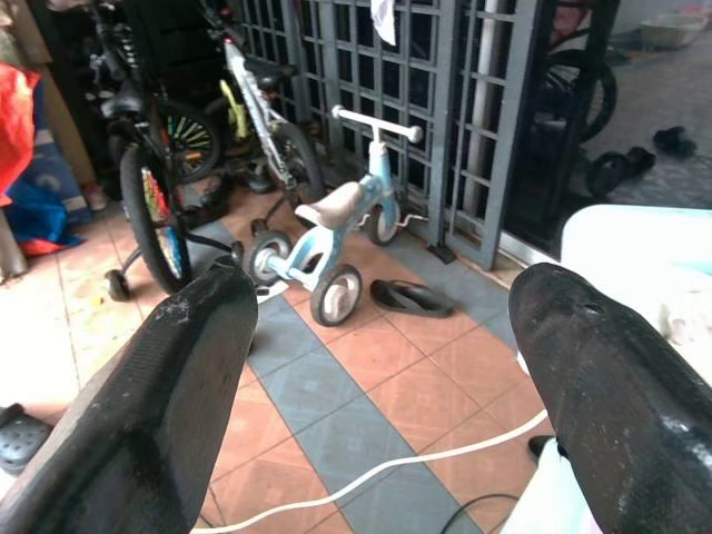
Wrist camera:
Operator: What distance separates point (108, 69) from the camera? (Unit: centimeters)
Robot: About 134.0 cm from the camera.
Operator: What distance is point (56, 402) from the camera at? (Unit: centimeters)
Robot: Approximately 104.1 cm.
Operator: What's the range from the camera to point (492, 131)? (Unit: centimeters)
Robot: Its depth is about 108.8 cm.
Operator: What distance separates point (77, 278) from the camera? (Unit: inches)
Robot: Maybe 55.6 in.
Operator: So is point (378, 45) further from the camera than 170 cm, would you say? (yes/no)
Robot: no
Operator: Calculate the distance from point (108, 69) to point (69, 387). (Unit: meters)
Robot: 0.935 m or so.
